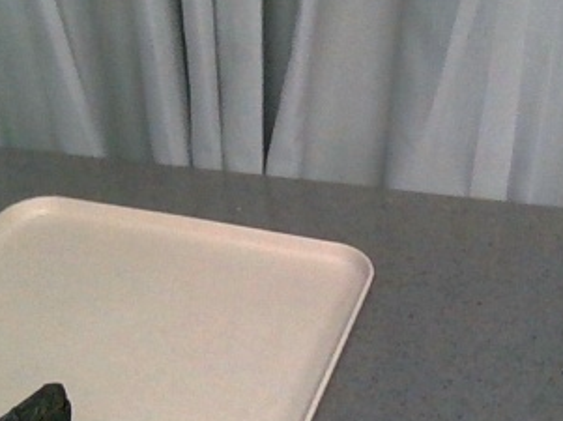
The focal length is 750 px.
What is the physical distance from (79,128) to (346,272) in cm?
31.5

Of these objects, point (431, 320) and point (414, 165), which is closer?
point (431, 320)

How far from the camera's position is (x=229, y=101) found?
2.131 feet

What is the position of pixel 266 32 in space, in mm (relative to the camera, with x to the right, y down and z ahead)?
(-12, -144, 615)

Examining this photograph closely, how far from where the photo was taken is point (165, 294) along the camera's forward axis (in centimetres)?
53.3

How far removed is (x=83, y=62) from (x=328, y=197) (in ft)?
0.84

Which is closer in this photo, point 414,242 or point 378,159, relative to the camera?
point 414,242

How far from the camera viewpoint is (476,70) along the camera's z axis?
558 mm

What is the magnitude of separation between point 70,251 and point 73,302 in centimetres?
6.8

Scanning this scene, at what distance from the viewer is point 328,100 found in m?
0.63

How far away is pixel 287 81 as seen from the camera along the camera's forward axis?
0.62 meters

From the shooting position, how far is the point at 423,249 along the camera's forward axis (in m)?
0.57

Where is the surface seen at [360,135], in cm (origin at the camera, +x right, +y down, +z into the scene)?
(6.8, -6.4, 64.3)

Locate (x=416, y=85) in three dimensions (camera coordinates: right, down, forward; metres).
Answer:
(0.105, -0.097, 0.579)

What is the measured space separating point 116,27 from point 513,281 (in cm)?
40.0

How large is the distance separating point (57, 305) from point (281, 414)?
192 mm

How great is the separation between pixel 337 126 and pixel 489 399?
0.29 meters

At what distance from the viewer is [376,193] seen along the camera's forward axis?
2.116 feet

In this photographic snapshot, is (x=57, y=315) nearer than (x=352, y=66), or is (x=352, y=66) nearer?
(x=57, y=315)

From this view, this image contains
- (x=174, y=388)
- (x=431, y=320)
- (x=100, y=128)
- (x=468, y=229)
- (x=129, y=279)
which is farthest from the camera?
(x=100, y=128)

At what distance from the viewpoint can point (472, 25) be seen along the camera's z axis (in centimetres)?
53.6

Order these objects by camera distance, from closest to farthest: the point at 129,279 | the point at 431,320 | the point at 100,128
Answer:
the point at 431,320 → the point at 129,279 → the point at 100,128

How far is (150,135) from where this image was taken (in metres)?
0.70
